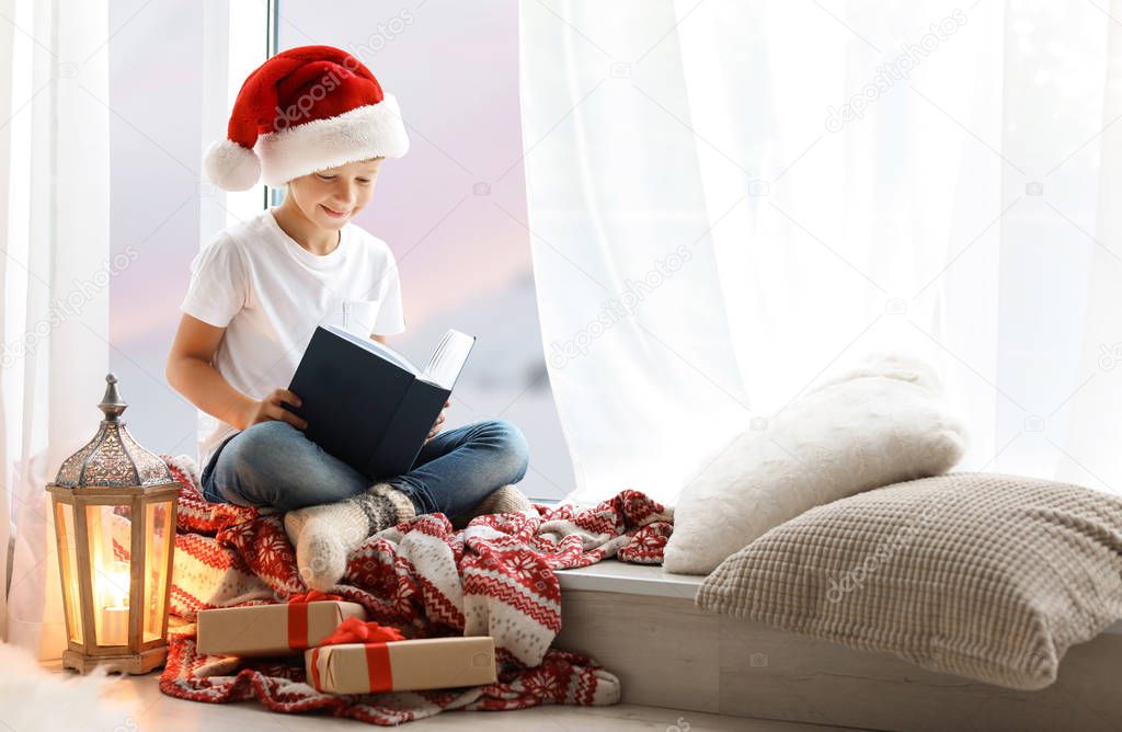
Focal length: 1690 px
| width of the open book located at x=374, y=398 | 0.29 metres |
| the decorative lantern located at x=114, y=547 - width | 0.19 metres |
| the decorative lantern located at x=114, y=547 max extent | 0.50 metres |
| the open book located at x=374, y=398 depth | 2.90 metres |
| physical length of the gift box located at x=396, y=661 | 0.29 metres |
